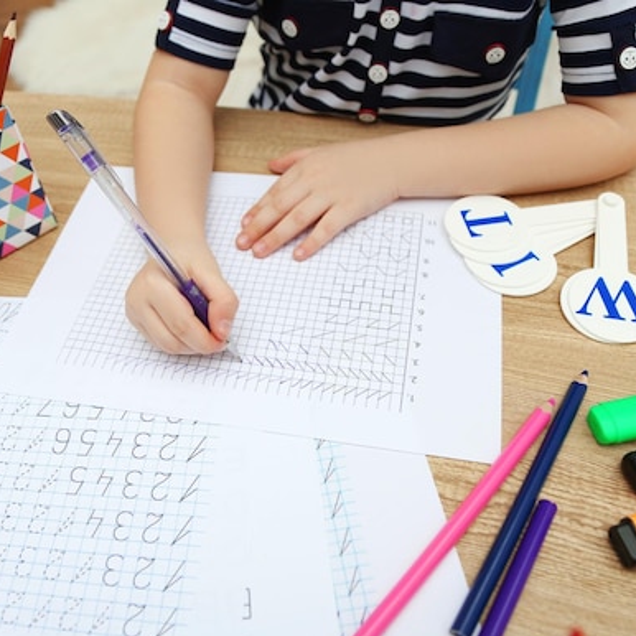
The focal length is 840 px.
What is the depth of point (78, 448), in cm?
46.7
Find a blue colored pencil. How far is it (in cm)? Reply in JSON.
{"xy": [519, 514], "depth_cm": 41.4}
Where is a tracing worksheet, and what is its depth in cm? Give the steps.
Location: (290, 332)
Endpoints: (23, 312), (498, 351)
Size in pixels = √((498 − 23)² + (351 − 312)²) = 477 px
True size ≈ 28.4 cm
Distance = focal length × true size ÷ size in pixels = 840 × 28.4 ÷ 477 = 50.0 cm
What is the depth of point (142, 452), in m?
0.462
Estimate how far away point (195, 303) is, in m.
0.494
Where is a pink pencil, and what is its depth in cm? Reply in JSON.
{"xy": [453, 531], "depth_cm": 41.2}
